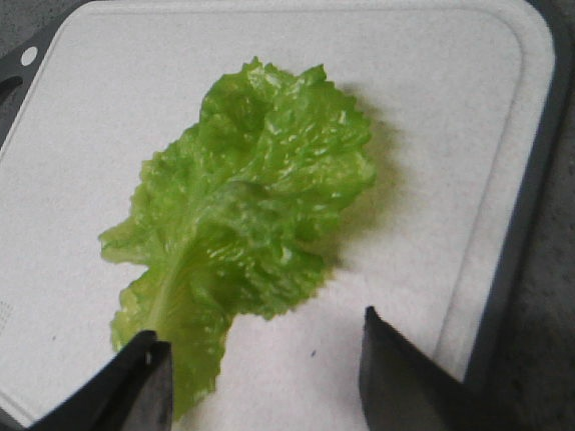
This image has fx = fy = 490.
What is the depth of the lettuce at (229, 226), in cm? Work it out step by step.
True size ≈ 12.8 cm
Edge pixels: (128, 341), (346, 95)
Size in pixels = √((346 − 128)² + (341 − 95)²) = 329 px
Distance = focal length × true size / size in pixels = 490 × 12.8 / 329 = 19.1 cm
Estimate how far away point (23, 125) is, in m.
0.322
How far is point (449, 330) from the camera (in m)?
0.162
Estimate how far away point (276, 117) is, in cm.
19.6
